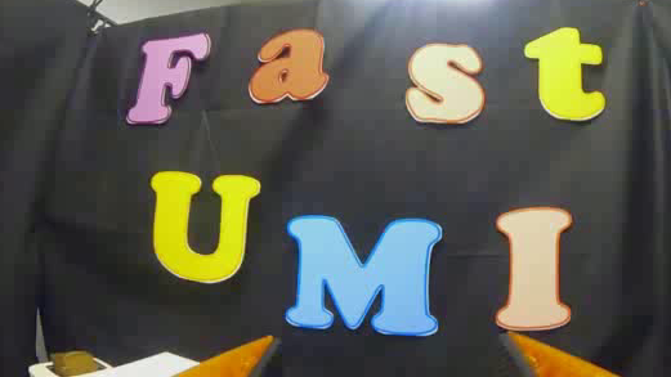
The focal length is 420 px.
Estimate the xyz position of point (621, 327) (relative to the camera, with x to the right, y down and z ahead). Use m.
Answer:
(0.563, 0.332, 0.639)

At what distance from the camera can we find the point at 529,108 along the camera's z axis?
836mm

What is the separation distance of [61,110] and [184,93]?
0.486 metres

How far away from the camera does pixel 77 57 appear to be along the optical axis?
3.860 ft

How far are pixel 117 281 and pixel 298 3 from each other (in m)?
1.005

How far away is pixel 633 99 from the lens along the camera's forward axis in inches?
29.78

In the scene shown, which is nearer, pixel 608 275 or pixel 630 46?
pixel 608 275

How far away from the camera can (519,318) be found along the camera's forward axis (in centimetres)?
72.0

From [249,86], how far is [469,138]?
57.8 cm

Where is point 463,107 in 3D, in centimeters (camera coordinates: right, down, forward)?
(28.6, -20.8, 88.0)

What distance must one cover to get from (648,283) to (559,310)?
0.209 m

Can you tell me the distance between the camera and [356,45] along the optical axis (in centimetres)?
98.9

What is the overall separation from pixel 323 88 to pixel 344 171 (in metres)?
0.250

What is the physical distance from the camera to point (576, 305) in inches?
27.11

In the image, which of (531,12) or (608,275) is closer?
(608,275)

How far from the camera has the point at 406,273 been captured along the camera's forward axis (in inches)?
31.99

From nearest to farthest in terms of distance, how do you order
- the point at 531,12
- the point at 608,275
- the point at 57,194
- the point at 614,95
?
the point at 608,275 → the point at 614,95 → the point at 531,12 → the point at 57,194

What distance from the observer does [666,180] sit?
2.217 feet

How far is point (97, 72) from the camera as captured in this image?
1.173m

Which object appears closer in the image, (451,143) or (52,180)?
(451,143)

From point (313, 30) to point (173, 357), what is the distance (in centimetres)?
97.0

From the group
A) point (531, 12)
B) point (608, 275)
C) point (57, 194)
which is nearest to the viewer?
point (608, 275)

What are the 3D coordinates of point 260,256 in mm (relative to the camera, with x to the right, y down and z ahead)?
(-171, 174, 908)
